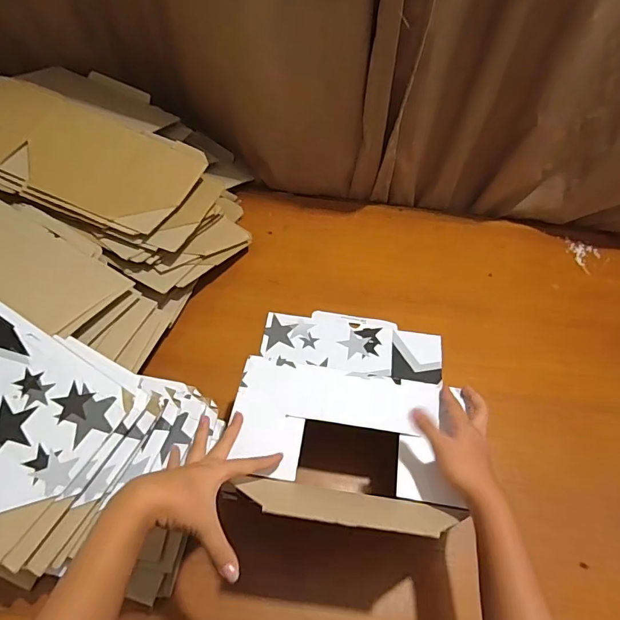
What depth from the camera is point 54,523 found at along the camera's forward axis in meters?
0.45

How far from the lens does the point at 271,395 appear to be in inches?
21.06

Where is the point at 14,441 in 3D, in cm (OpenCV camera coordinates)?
(-31.1, 13.8, 47.7)

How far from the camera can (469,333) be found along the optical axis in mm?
750

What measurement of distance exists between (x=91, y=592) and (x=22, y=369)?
0.28 m

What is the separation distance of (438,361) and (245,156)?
51.1 cm

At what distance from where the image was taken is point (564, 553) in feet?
1.77

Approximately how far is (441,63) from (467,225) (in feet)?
1.01

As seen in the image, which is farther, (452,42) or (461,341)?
(461,341)

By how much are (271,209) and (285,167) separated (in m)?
0.08

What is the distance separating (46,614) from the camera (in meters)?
0.31

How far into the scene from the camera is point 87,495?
0.48m

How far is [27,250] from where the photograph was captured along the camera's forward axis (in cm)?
63.0

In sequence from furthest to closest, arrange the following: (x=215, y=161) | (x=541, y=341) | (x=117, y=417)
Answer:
(x=215, y=161) → (x=541, y=341) → (x=117, y=417)

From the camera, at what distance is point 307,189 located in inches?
34.31

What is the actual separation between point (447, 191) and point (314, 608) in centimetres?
71.5

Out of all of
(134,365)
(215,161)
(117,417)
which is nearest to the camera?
(117,417)

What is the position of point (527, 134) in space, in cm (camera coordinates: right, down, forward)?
(35.0, -28.2, 72.8)

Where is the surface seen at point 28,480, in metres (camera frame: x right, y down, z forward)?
(-0.284, 0.172, 0.458)

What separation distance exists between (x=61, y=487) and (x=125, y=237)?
0.34 meters

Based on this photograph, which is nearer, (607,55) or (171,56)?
(607,55)

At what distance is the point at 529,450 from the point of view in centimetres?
61.3
